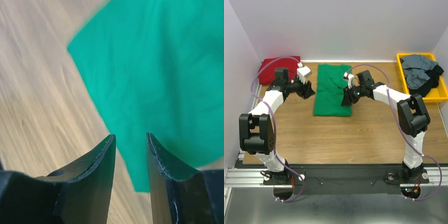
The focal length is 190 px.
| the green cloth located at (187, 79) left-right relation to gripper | right |
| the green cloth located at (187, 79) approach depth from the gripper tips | 68 mm |
